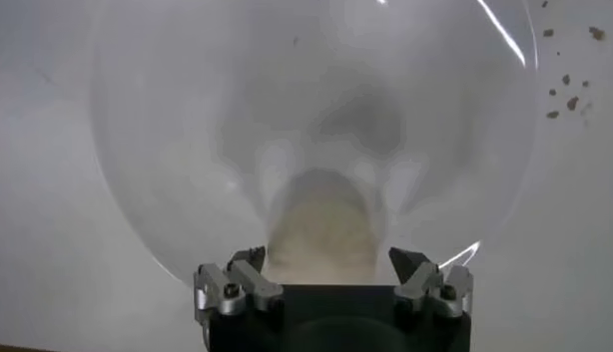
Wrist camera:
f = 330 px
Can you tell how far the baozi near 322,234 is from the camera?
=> ~261mm
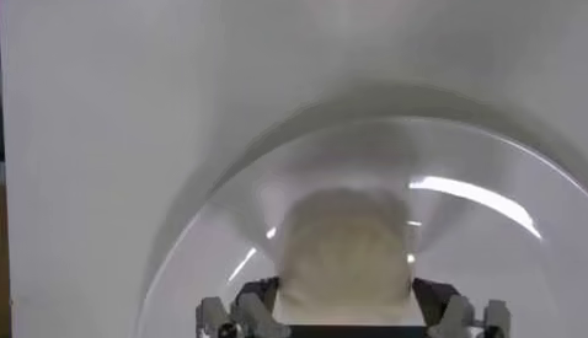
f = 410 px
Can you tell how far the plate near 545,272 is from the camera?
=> ~235mm
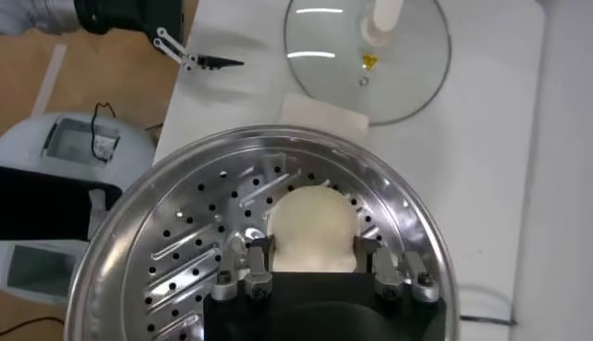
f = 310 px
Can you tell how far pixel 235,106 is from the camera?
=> ~475mm
